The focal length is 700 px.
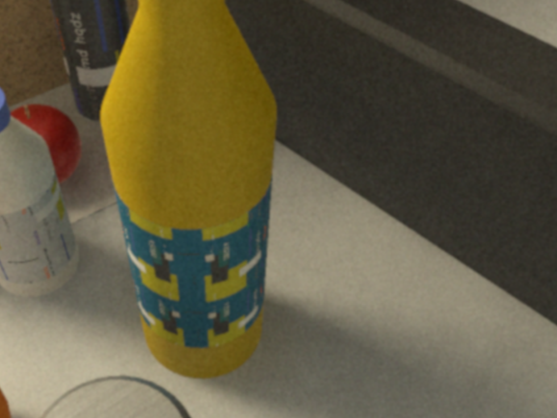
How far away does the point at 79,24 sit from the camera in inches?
18.91

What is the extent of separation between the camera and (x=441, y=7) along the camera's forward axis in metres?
0.654

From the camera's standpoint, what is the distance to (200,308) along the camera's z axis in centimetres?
35.9

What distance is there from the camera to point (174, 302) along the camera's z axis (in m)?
0.357

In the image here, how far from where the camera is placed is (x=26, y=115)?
18.63 inches

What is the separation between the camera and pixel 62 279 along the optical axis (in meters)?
0.454

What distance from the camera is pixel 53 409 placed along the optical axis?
0.959ft

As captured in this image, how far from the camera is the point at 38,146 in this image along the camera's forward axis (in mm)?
390

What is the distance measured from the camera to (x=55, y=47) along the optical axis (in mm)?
555
